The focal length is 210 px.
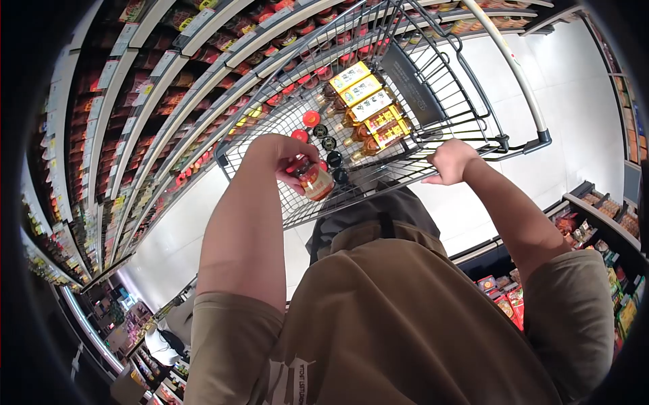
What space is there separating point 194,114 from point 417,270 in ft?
3.400

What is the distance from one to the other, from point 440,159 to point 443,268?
0.242m

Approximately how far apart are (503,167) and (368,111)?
1.130 meters

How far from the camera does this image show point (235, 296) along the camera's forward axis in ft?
0.528

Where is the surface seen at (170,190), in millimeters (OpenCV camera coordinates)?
(-1456, -132, 1377)

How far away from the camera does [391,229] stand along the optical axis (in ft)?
1.679

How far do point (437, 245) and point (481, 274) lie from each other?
1.003 meters

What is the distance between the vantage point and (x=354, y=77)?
64.6 centimetres

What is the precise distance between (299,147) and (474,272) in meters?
1.394

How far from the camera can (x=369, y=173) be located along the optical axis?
78.7 cm

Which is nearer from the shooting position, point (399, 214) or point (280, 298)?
point (280, 298)

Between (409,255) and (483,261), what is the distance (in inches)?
48.06

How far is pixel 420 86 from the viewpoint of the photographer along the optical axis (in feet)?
1.586

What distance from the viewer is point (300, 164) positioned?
1.367 feet

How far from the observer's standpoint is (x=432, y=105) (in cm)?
49.8

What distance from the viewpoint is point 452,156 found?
384mm

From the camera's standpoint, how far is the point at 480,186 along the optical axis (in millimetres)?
302

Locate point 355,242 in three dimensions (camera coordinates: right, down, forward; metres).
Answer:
(0.043, 0.092, 0.514)

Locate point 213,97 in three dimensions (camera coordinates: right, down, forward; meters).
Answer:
(-0.549, -0.473, 0.702)
